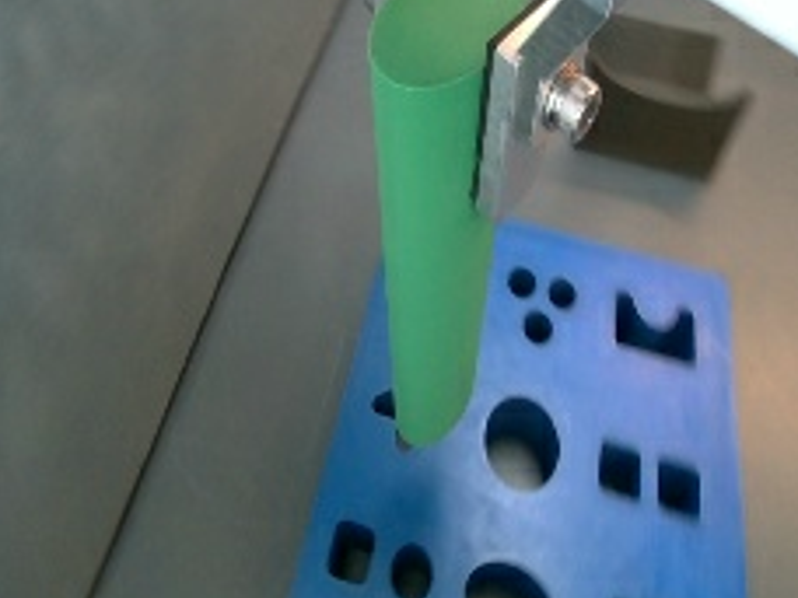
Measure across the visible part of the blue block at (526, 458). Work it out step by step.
Actual span: about 23.2 cm
Edges: (330, 458), (736, 458)
Apparent span = 736 - 330 = 406 px
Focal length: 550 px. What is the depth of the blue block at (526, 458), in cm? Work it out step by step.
Depth = focal length * actual span / apparent span = 550 * 23.2 / 406 = 31.4 cm
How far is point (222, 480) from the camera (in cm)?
35.7
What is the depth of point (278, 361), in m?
0.394
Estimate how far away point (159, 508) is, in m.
0.349
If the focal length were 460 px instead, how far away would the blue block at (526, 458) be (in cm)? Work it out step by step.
Depth = focal length * actual span / apparent span = 460 * 23.2 / 406 = 26.3 cm
